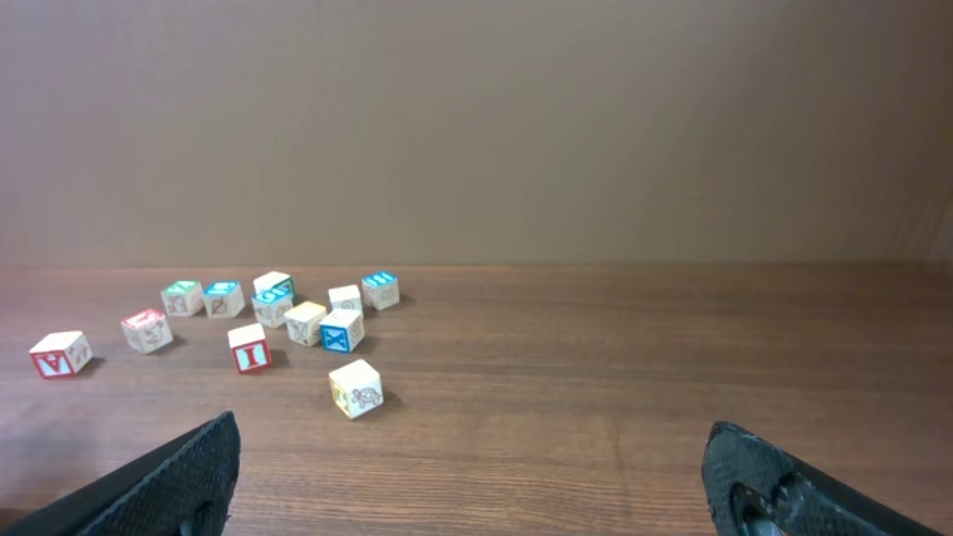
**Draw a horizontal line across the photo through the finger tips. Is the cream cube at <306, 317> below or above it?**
above

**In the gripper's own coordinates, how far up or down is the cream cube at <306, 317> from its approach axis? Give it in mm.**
168mm down

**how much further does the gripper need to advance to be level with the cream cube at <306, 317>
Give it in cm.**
33.2cm

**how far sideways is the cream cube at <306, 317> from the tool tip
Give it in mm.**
163mm to the left

